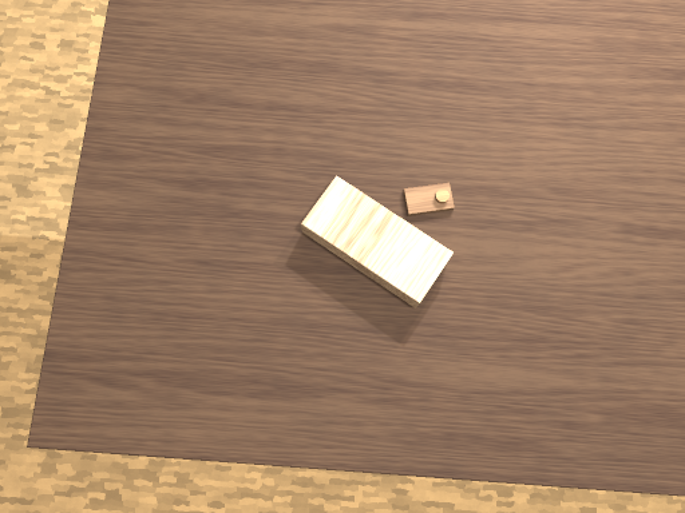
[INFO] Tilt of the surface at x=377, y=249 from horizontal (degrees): 0
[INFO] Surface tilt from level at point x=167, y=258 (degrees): 0
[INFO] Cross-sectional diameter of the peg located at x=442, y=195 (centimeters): 2.0
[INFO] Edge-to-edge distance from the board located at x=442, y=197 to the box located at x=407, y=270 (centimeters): 2.1
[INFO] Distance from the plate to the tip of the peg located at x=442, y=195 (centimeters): 0.8
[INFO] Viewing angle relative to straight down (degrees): 13
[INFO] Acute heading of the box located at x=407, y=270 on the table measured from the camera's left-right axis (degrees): 35
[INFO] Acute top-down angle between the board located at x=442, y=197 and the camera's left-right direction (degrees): 9
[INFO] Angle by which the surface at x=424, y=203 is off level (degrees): 1
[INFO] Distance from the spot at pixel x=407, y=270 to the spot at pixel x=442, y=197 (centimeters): 12.9
